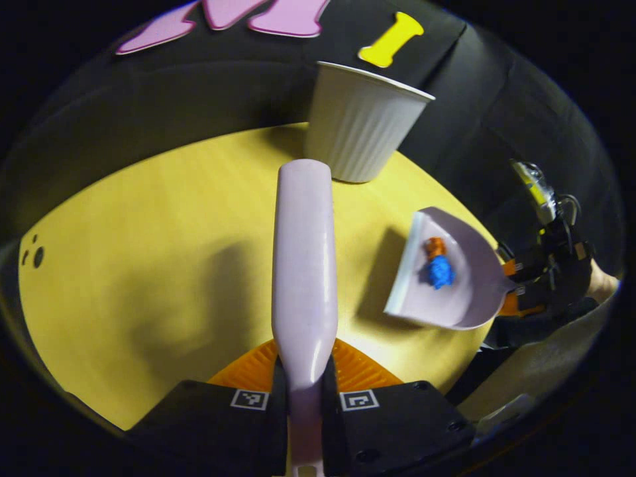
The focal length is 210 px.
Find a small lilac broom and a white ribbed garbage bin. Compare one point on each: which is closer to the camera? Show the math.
Small lilac broom: at (305, 259), depth: about 11.3 cm
White ribbed garbage bin: at (360, 126), depth: about 25.0 cm
Depths: 11.3 < 25.0
Closer: small lilac broom
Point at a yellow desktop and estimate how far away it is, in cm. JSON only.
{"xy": [156, 265], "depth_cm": 22.8}
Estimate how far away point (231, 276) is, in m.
0.239
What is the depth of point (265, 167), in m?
0.357
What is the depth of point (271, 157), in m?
0.377
